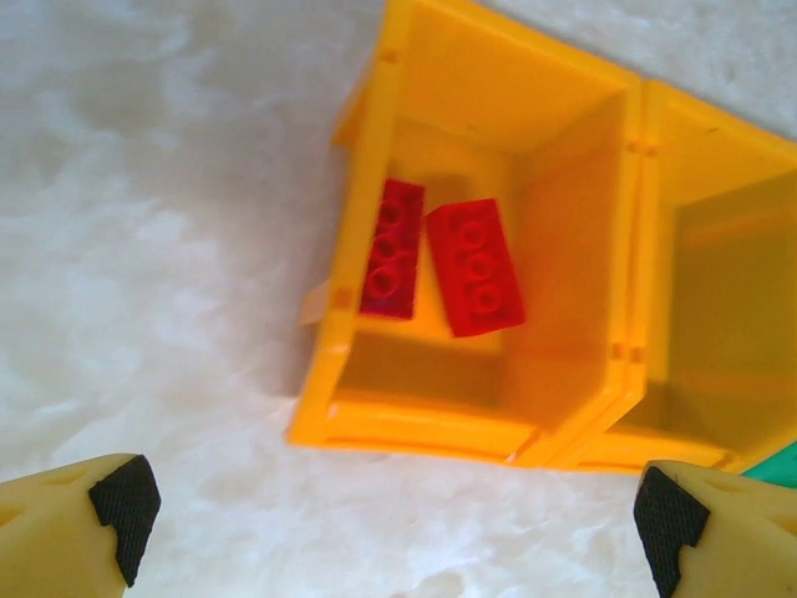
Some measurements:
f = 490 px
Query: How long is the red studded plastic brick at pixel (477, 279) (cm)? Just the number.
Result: 6
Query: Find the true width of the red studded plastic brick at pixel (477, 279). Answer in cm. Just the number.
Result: 4
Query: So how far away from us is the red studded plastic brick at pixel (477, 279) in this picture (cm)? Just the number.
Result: 24
